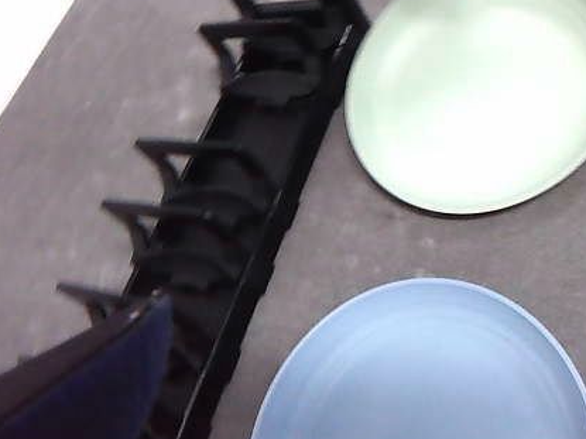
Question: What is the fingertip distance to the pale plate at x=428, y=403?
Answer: 258 millimetres

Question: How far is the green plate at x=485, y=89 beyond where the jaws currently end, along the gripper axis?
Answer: 356 millimetres

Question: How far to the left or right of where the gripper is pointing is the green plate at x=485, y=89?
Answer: right: 72 millimetres

